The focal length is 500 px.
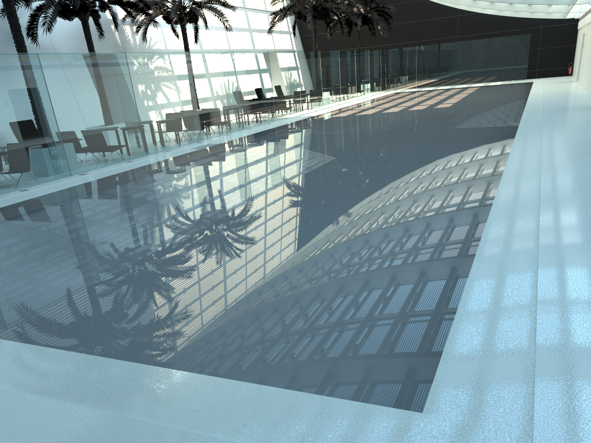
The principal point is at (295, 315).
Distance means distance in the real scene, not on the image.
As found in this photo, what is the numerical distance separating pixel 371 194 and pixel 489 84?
1191 inches

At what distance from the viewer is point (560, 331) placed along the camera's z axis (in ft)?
11.2

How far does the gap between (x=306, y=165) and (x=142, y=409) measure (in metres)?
8.55

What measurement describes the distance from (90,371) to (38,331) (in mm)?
1072

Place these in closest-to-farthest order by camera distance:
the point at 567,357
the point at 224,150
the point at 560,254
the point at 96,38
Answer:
the point at 567,357
the point at 560,254
the point at 224,150
the point at 96,38

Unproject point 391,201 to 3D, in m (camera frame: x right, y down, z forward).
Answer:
(1.38, -1.63, 7.22)

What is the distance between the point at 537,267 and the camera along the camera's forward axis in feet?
14.7

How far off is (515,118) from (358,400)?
48.5 feet

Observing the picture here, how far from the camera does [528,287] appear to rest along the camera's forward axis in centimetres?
413

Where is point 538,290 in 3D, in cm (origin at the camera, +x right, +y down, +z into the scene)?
(194, -20, 402)

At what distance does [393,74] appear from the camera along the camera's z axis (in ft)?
116

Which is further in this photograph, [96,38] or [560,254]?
[96,38]

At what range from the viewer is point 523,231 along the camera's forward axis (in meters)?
5.45

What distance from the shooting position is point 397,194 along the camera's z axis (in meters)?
7.60

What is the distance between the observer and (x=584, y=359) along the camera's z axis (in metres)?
3.08

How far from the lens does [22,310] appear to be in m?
4.75

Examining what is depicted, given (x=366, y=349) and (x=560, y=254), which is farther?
(x=560, y=254)

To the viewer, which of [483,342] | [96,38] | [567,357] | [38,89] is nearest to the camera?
[567,357]

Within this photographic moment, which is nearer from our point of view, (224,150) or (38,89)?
(38,89)

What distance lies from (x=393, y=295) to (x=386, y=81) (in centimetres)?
3596

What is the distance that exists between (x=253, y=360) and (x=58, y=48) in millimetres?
20612

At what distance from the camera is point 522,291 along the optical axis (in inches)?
160

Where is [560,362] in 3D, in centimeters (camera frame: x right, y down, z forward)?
(162, 29, 307)
